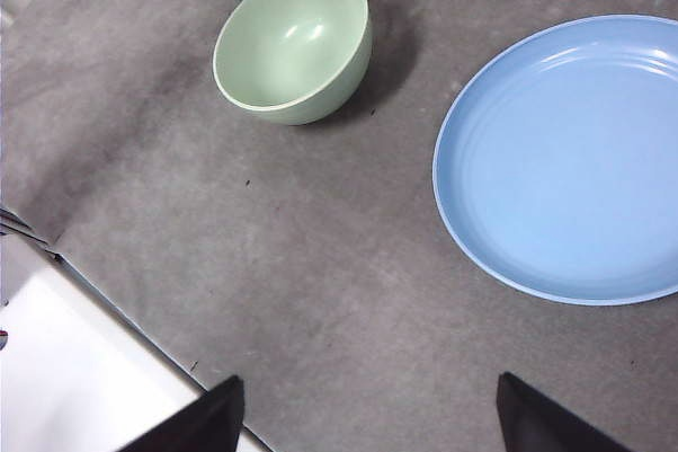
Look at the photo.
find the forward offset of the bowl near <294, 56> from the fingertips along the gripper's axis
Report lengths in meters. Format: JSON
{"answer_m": 0.399}

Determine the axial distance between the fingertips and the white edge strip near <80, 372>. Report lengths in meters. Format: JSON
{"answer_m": 0.266}

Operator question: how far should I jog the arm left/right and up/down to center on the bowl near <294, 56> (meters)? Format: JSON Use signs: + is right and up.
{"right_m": -0.068, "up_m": 0.084}

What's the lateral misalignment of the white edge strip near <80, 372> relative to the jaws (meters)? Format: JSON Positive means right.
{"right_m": -0.244}

